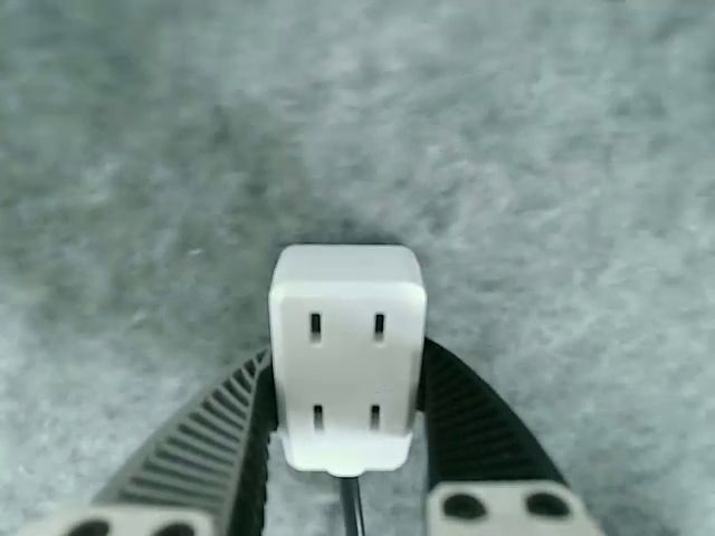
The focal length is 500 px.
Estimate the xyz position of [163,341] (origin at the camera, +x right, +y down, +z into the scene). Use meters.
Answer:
(-0.045, 0.017, 0.120)

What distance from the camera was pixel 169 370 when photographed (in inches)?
4.87

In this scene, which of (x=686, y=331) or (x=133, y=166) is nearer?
(x=133, y=166)

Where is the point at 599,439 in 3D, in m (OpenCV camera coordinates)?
(0.070, 0.049, 0.146)

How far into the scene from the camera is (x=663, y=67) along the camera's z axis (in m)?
0.101

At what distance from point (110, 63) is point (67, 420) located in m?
0.089

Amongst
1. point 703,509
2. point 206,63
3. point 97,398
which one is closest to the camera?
point 206,63

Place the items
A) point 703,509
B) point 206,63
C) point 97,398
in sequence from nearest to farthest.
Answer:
point 206,63 < point 97,398 < point 703,509

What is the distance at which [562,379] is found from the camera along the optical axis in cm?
13.5

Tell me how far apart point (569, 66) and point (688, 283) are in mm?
65

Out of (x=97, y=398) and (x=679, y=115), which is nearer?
(x=679, y=115)

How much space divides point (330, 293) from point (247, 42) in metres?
0.049

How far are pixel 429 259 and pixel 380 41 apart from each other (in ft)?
0.155

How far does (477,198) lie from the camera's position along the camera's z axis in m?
0.110

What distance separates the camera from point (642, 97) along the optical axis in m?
0.103

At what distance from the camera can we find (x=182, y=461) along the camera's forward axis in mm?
85

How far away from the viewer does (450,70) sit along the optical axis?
0.321 feet

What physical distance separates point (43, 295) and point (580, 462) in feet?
0.492

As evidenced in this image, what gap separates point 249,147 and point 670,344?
0.386 ft

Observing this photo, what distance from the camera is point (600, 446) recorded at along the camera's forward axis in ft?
0.483

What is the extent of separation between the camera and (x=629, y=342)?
0.132 meters

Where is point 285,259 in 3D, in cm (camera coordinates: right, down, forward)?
(-1.5, -0.2, 10.8)
